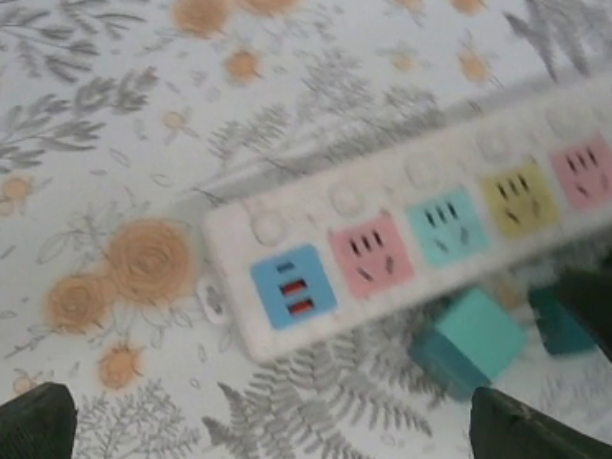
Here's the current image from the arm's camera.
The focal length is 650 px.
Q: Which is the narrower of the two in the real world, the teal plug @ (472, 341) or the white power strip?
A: the teal plug
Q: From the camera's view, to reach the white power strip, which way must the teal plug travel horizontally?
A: left
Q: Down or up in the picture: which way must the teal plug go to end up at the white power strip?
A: up
